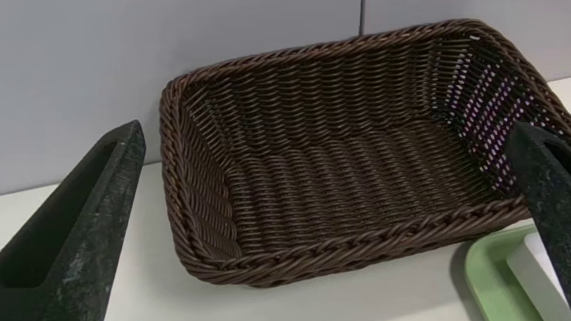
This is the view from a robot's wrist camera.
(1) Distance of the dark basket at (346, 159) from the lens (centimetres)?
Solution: 46.4 cm
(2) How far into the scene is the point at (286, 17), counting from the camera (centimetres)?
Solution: 39.6 cm
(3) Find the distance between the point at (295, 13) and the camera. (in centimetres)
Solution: 39.5 cm
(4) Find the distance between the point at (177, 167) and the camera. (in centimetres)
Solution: 35.3 cm
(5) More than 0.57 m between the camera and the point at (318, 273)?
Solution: no
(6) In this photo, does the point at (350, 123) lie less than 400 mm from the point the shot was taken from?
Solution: no
